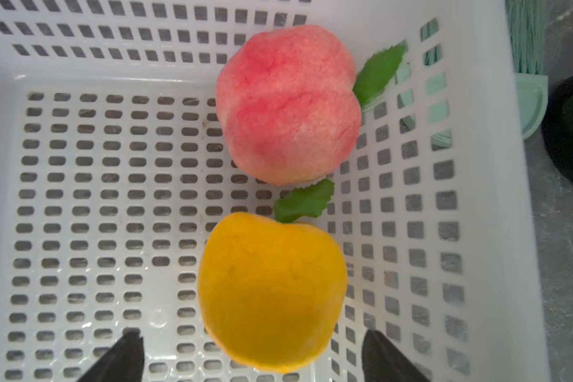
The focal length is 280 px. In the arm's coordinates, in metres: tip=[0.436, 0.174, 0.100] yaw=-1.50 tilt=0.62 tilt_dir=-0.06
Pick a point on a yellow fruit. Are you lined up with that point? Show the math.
Yellow fruit: at (271, 294)
Going straight down, the gripper lands at: (248, 330)
Gap right in the picture ≈ 0.009 m
Gap up in the picture ≈ 0.013 m
Picture right, in the arm's axes = (cos(yaw), sin(yaw)) = (cos(-1.50), sin(-1.50)) = (0.071, -0.997)
Picture up, in the arm's axes = (-sin(yaw), cos(yaw)) = (0.997, 0.071)
Move = gap right × picture right + gap up × picture up = 0.009 × (0.071, -0.997) + 0.013 × (0.997, 0.071) = (0.014, -0.008) m
New position = tip + move = (0.436, 0.174) + (0.014, -0.008) = (0.450, 0.166) m
Length of the move = √(0.014² + (-0.008)²) = 0.016 m
Lined up (within 0.02 m)? 0.016 < 0.02, so yes
